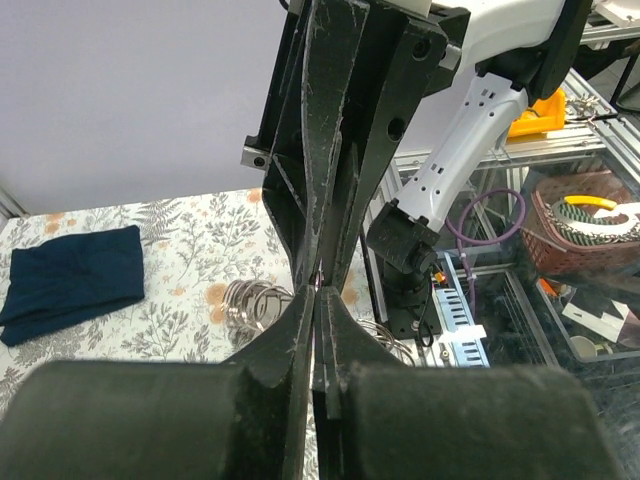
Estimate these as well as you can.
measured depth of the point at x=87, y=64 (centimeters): 62.6
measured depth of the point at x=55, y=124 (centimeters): 69.9
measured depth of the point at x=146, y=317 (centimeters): 60.9
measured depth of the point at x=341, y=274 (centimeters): 15.6
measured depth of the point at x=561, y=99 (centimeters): 77.4
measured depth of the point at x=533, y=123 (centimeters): 79.2
